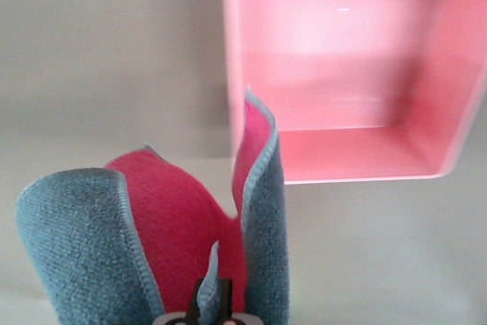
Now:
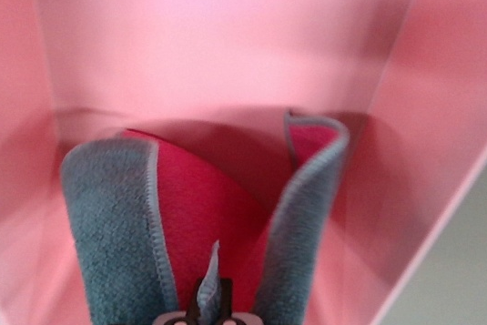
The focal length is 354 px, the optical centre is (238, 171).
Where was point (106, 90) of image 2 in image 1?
[276, 9]
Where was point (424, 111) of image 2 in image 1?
out of view
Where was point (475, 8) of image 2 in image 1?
out of view
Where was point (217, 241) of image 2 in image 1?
moved
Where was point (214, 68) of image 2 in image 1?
out of view
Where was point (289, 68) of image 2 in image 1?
out of view
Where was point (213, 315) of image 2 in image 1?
on the gripper
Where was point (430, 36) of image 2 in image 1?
out of view
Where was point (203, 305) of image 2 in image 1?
on the gripper
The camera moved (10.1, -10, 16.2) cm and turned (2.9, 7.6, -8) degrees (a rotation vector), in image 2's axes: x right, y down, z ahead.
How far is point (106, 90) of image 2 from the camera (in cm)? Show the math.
Match in image 1: (276, 9)
Lens distortion: small
Without the rotation = (276, 9) rotated by (-2.9, -7.6, 8) degrees = (249, 35)
Parallax in x = 249 − 106 = 143 px
Pixels from centre = 249 − 238 = 11 px
Depth = (focal length × move right − pixels from centre × move ahead) ÷ parallax = (354 × 10.1 − 11 × 16.2) ÷ 143 = (3575.4 − 178.2) ÷ 143 = 3397.2 ÷ 143 = 23.8 cm
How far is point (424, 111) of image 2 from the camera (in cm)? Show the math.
Match in image 1: out of view, so can't triangulate
Depth ≈ 19.6 cm
